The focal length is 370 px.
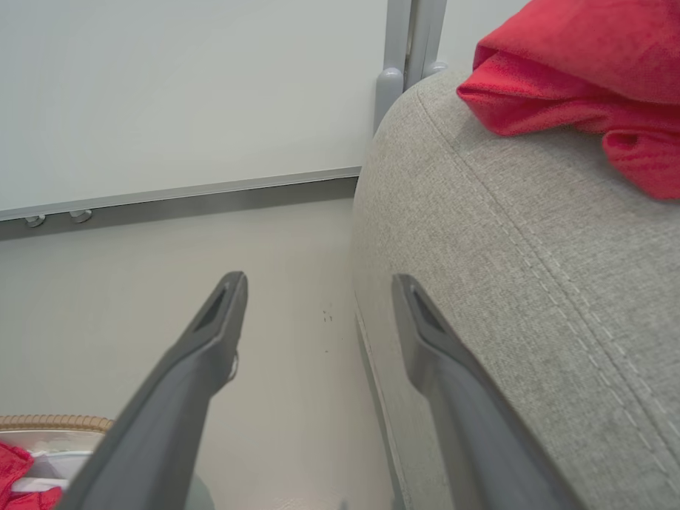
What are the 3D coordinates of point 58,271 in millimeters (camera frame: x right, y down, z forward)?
(-480, 28, 573)

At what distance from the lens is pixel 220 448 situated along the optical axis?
39.9cm

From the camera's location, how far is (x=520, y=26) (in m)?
0.177

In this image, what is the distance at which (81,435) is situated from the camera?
0.283 m

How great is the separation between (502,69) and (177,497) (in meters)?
0.214

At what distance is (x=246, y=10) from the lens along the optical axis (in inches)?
17.19

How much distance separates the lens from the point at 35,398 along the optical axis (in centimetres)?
43.0

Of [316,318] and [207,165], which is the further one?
[207,165]

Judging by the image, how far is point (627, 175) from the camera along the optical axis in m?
0.156

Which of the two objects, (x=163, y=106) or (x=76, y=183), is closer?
(x=163, y=106)

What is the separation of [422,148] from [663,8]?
13.1cm

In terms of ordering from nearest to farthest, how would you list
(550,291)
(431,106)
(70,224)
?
(550,291)
(431,106)
(70,224)

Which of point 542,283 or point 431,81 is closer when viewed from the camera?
point 542,283

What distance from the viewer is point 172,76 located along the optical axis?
0.471m

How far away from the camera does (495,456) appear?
62 mm

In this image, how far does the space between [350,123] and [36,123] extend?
0.463 m

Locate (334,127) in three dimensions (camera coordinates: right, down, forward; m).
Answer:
(-0.008, -0.201, 0.573)

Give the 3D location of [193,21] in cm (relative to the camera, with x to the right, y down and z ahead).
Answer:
(-18.2, -29.3, 43.2)

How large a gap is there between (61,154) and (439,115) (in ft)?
1.851

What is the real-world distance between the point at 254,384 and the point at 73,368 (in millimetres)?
256

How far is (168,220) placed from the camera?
652 mm

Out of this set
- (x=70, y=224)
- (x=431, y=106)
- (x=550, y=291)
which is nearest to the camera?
(x=550, y=291)

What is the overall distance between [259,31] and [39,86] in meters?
0.306
